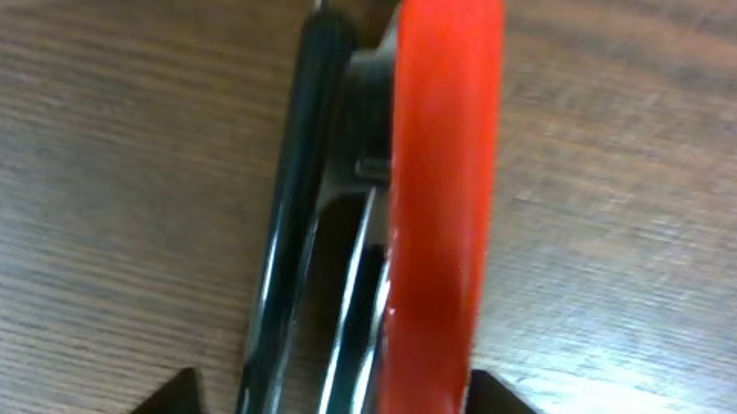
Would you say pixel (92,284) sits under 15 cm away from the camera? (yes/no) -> yes
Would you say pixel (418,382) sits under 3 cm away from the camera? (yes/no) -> no
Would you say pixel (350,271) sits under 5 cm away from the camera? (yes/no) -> no
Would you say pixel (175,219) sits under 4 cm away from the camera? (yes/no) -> no
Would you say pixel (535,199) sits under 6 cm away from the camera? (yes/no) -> no
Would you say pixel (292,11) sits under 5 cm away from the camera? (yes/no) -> no
